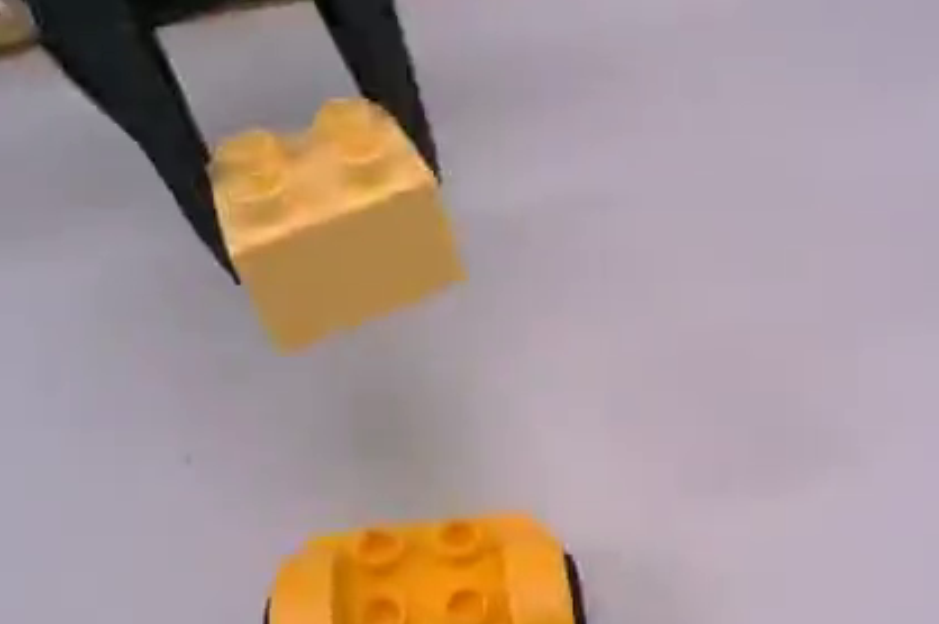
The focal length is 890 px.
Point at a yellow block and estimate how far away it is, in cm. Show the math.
Pixel: (331, 209)
Endpoints: (232, 256), (432, 175)
Size in pixels = √((432 − 232)² + (256 − 175)²) = 216 px
Physical size ≈ 3.1 cm
Depth = focal length × physical size / size in pixels = 890 × 3.1 / 216 = 12.8 cm
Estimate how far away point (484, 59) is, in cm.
36.0
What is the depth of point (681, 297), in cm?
26.5
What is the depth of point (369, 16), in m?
0.146
